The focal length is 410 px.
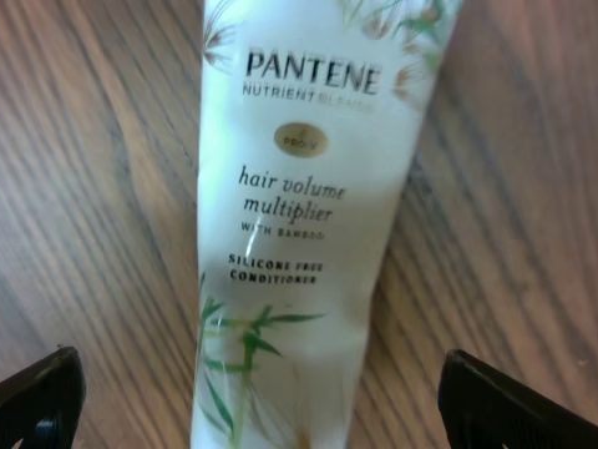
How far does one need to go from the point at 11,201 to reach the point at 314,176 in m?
0.109

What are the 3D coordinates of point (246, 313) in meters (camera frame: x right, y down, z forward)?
(-0.014, 0.023, 0.105)

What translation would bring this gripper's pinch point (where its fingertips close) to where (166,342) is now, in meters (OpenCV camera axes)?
(-0.041, 0.010, 0.056)

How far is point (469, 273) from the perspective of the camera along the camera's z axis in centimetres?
14.7

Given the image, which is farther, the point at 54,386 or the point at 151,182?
the point at 151,182

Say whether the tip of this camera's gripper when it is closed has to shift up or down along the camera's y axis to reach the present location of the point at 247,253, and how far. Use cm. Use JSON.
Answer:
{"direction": "up", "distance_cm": 2.7}

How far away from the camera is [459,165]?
13.6cm

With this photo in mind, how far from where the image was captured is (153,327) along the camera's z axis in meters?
0.148

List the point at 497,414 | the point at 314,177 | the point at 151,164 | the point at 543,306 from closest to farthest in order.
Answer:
the point at 497,414
the point at 314,177
the point at 151,164
the point at 543,306

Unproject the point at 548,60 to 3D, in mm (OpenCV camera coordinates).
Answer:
(74, -49, 128)

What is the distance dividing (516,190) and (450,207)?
22mm

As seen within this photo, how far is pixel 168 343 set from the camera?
15.0cm

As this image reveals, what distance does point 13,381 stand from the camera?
0.070 m

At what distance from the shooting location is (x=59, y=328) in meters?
0.146

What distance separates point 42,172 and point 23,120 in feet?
0.059

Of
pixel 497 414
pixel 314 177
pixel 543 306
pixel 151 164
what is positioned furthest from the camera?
pixel 543 306

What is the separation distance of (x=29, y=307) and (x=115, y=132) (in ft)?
0.251

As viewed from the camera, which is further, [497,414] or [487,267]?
[487,267]

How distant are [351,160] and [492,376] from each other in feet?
0.177

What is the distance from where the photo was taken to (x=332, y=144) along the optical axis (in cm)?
9.6

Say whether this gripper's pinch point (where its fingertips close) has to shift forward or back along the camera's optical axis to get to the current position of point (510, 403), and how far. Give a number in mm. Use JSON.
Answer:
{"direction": "back", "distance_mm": 22}

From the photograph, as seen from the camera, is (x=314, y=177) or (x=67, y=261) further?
(x=67, y=261)

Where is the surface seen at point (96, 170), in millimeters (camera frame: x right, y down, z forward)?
(-68, -18, 130)

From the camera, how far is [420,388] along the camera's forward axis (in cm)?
16.0

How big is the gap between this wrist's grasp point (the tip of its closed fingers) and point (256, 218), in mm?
36

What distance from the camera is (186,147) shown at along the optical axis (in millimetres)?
129

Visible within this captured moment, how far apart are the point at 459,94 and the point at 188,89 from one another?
8.4 cm
